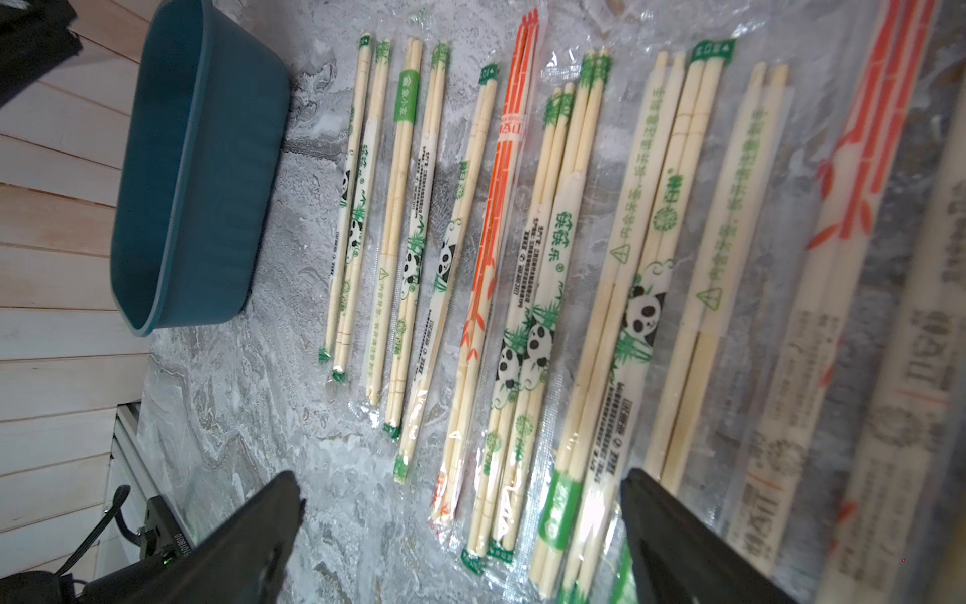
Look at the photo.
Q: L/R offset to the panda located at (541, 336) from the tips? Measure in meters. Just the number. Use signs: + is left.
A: -0.03
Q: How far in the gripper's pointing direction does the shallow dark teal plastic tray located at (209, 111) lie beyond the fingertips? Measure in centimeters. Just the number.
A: 20
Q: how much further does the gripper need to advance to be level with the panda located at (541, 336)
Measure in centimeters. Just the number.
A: 6
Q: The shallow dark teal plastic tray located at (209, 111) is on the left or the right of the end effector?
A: left
